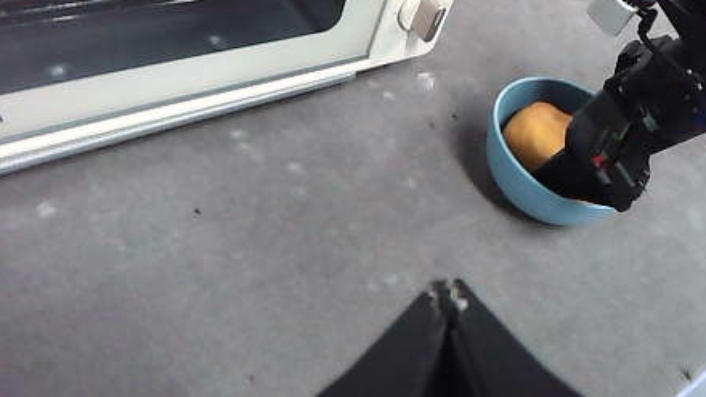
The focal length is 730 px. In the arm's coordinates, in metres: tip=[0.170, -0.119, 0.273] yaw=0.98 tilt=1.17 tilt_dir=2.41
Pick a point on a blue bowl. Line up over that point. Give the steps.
Blue bowl: at (522, 193)
Spot straight below the gripper: below the picture
Gap right in the picture ≈ 0.129 m
Gap up in the picture ≈ 0.267 m
Picture right, in the arm's axes = (cos(yaw), sin(yaw)) = (cos(0.98), sin(0.98)) = (0.557, 0.830)
Picture up, in the arm's axes = (-sin(yaw), cos(yaw)) = (-0.830, 0.557)
Move = gap right × picture right + gap up × picture up = 0.129 × (0.557, 0.830) + 0.267 × (-0.830, 0.557) = (-0.150, 0.256) m
Goal = tip + move = (0.170, -0.119) + (-0.150, 0.256) = (0.020, 0.137) m
Distance to move = √((-0.150)² + 0.256²) = 0.297 m
Lined up to begin with (within 0.02 m)? 0.297 ≥ 0.02, so no
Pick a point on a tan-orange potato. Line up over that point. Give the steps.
Tan-orange potato: at (535, 132)
Spot straight below the gripper: below the picture
Gap right in the picture ≈ 0.132 m
Gap up in the picture ≈ 0.305 m
Picture right, in the arm's axes = (cos(yaw), sin(yaw)) = (cos(0.98), sin(0.98)) = (0.557, 0.830)
Picture up, in the arm's axes = (-sin(yaw), cos(yaw)) = (-0.830, 0.557)
Move = gap right × picture right + gap up × picture up = 0.132 × (0.557, 0.830) + 0.305 × (-0.830, 0.557) = (-0.180, 0.279) m
Goal = tip + move = (0.170, -0.119) + (-0.180, 0.279) = (-0.010, 0.160) m
Distance to move = √((-0.180)² + 0.279²) = 0.332 m
Lined up to begin with (within 0.02 m)? 0.332 ≥ 0.02, so no
